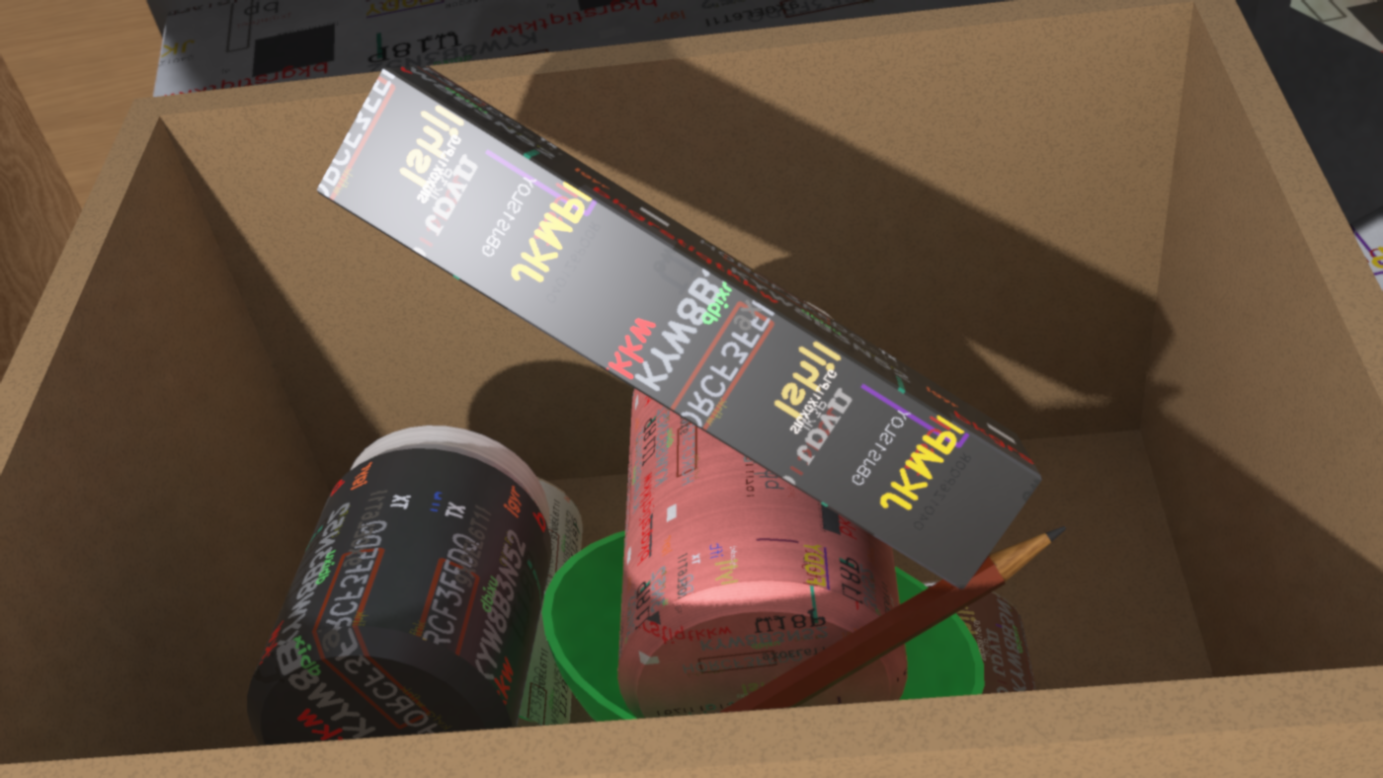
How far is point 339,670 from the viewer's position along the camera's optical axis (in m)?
0.435

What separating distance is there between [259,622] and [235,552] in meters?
0.035

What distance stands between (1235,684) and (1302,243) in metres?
0.157

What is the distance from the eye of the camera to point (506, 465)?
1.702 feet

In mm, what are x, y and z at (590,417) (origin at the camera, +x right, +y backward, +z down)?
(-45, -658, 13)

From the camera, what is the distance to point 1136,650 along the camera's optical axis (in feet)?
1.915

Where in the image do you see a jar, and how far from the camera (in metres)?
(411, 597), 0.444 metres

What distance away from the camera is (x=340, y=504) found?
49.4cm

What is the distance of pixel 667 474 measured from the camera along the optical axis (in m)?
0.463

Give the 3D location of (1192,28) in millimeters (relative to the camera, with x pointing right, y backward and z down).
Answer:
(175, -517, -126)

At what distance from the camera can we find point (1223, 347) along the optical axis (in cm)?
51.5

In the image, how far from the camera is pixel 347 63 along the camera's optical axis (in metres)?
0.982

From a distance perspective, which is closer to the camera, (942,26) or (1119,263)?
(942,26)

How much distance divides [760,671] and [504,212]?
5.98 inches

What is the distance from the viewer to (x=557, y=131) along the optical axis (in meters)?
0.551

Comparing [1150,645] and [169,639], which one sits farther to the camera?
[1150,645]

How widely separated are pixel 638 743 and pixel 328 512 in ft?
0.666
